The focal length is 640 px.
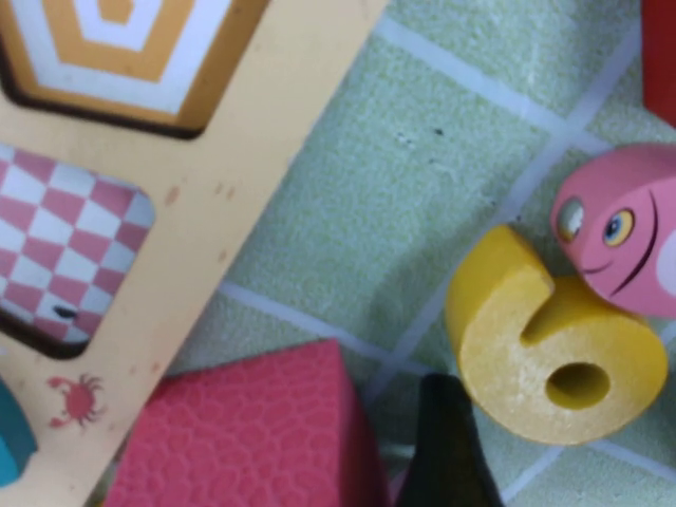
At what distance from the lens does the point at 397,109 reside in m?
0.091

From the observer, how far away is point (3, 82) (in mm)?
82

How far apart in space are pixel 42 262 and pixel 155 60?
0.037 metres

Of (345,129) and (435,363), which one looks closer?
(345,129)

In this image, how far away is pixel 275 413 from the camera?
0.324 feet

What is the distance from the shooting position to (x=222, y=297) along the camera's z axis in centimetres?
10.6

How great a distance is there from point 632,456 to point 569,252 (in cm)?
6.3

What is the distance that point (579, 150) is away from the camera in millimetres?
94

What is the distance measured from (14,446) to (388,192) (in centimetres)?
7.2

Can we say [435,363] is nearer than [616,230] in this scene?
No

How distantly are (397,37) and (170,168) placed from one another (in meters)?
0.035

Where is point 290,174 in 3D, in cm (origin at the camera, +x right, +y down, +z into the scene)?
(-0.7, -1.3, 9.5)

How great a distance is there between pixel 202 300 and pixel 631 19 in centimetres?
7.2

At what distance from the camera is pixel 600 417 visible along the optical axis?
10.3 cm

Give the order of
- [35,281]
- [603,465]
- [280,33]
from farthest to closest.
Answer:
[603,465] → [35,281] → [280,33]

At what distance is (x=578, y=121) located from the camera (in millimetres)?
92

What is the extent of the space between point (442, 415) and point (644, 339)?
1.24 inches

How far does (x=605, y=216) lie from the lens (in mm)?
81

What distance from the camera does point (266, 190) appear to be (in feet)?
0.293

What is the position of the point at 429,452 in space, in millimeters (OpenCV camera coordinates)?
(12, 26, 86)

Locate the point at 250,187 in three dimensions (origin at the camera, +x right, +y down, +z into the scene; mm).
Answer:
(-12, -10, 89)

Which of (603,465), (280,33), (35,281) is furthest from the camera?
(603,465)

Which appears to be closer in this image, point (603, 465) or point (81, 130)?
point (81, 130)
